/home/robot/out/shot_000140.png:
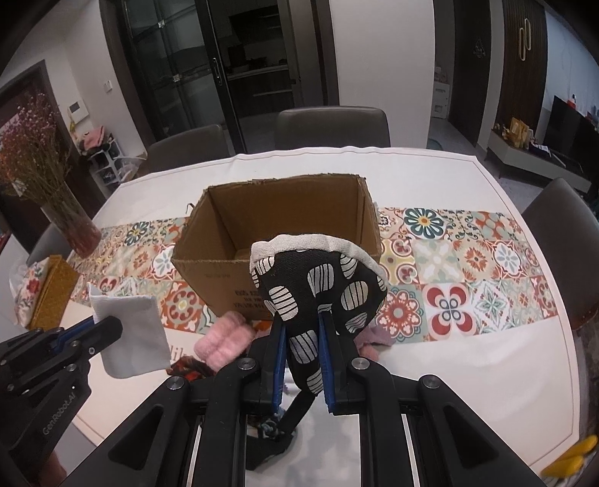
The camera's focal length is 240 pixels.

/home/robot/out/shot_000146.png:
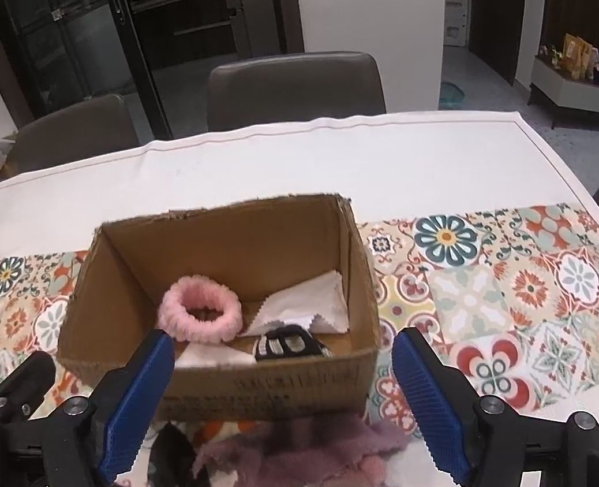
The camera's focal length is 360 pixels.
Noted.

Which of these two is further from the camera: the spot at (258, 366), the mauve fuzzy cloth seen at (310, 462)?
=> The mauve fuzzy cloth seen at (310, 462)
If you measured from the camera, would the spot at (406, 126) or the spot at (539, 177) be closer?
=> The spot at (539, 177)
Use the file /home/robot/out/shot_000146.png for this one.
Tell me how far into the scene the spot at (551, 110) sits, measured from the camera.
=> 192.0 cm
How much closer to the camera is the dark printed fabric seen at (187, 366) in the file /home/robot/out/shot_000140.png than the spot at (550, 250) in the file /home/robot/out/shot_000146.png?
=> 12.6 cm
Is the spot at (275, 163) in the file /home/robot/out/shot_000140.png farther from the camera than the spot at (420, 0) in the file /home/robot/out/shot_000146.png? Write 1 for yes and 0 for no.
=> 0
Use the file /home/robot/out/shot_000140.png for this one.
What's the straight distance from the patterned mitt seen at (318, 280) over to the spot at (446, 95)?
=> 390.9 cm
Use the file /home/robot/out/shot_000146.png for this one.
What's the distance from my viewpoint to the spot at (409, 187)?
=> 52.8 cm
